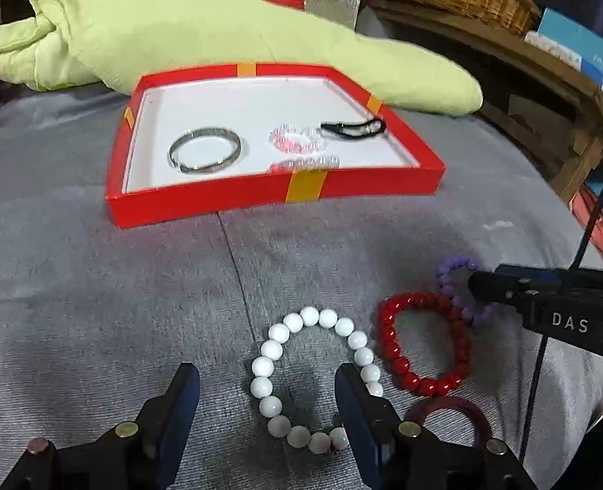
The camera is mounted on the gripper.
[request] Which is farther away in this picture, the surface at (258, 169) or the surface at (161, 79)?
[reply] surface at (161, 79)
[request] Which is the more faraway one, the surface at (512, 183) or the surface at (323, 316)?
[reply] surface at (512, 183)
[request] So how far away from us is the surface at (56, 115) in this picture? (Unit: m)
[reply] 0.325
